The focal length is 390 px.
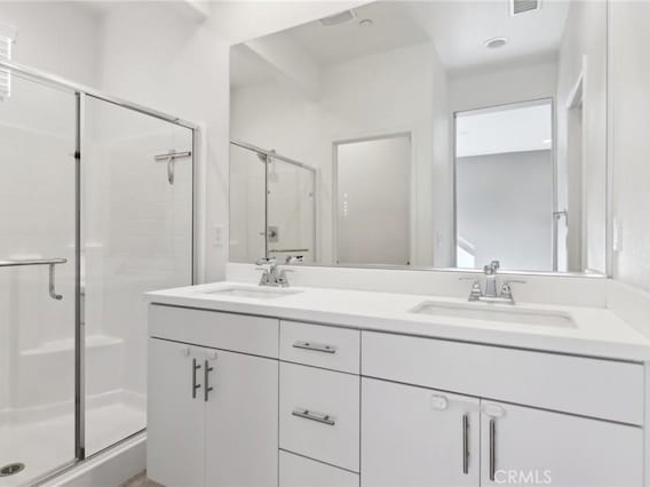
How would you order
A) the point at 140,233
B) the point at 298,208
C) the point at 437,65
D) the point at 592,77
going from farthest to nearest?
the point at 140,233
the point at 298,208
the point at 437,65
the point at 592,77

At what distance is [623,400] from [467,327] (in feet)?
1.11

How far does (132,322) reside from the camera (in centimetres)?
230

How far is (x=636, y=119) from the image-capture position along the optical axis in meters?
1.02

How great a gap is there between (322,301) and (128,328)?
1.53 metres

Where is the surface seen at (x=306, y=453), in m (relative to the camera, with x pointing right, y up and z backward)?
(-0.06, -0.65, -1.19)

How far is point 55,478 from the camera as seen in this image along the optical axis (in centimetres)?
146

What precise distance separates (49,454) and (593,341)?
2.22 m

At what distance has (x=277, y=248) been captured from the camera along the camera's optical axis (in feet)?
6.42

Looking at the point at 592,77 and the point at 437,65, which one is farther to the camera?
the point at 437,65

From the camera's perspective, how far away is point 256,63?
6.58ft

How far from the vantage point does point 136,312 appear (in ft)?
7.53

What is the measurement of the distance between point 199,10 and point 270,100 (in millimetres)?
657

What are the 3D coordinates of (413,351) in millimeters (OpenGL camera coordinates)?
(239, -293, -1056)

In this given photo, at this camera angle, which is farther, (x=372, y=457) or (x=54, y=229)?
(x=54, y=229)

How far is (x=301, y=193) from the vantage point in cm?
188

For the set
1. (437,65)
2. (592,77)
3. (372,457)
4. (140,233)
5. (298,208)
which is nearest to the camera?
(372,457)

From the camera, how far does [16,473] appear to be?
1642 mm

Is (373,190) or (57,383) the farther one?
(57,383)

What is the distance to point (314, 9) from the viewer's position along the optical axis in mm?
1835

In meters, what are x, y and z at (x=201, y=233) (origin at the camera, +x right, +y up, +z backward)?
(-0.70, 0.06, -2.18)

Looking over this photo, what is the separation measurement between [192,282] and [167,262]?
0.68ft

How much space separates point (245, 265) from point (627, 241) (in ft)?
5.19
